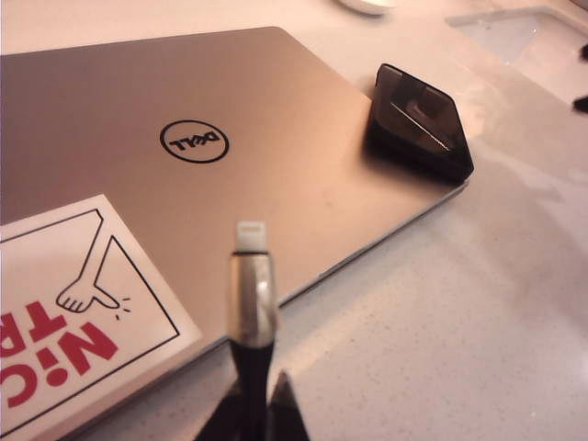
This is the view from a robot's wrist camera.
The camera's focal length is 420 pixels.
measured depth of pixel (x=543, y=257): 31 centimeters.
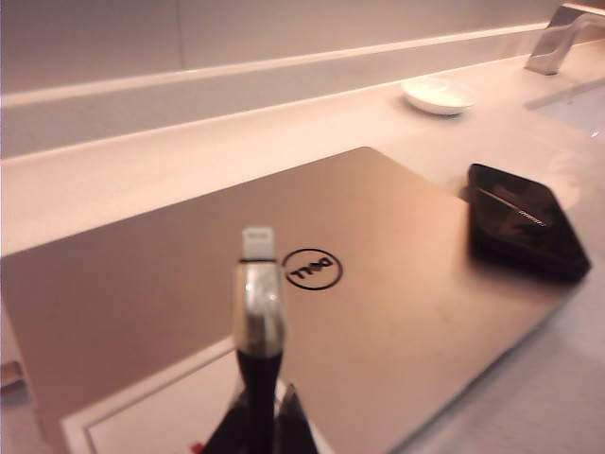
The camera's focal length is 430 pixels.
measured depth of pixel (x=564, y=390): 25 centimeters.
